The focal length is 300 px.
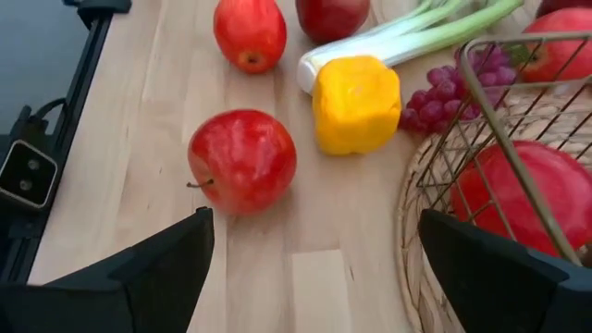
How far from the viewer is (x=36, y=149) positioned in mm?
241

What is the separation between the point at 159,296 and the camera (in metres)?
0.070

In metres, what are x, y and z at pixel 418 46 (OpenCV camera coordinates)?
(0.133, -0.130, 0.318)

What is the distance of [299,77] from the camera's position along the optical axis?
301 millimetres

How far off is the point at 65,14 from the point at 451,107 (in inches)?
18.54

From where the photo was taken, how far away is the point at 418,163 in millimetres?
277

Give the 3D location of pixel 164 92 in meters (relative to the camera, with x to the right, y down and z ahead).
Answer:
(-0.136, -0.081, 0.314)

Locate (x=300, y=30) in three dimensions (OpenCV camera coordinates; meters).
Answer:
(0.008, -0.169, 0.367)

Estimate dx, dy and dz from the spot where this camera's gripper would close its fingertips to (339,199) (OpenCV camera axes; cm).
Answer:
(2.9, 0.8, 15.3)

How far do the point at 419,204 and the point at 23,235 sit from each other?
0.322 metres

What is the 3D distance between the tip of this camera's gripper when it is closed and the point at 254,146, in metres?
0.112

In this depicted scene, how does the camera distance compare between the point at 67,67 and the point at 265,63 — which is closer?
the point at 265,63

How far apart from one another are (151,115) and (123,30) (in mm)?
142

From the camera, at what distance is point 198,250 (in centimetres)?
9.0

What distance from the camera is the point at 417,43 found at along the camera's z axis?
12.52 inches

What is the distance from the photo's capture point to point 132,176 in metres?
0.266

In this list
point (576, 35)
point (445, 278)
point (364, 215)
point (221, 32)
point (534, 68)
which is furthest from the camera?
point (534, 68)

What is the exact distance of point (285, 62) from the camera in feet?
1.115

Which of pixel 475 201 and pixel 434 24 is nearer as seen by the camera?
pixel 475 201

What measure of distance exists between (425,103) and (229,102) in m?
0.190

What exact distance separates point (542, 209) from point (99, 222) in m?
0.289

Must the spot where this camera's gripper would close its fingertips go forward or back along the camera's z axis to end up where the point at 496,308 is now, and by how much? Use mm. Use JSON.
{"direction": "back", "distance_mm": 36}

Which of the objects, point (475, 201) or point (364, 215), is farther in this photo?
point (364, 215)

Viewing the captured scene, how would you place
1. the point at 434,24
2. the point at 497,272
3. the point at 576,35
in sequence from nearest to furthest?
the point at 497,272
the point at 576,35
the point at 434,24

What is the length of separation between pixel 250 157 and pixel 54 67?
0.971 feet

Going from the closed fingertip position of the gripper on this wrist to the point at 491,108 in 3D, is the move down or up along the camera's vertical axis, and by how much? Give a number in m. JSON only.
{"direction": "up", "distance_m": 0.047}

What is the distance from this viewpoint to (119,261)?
0.217 feet
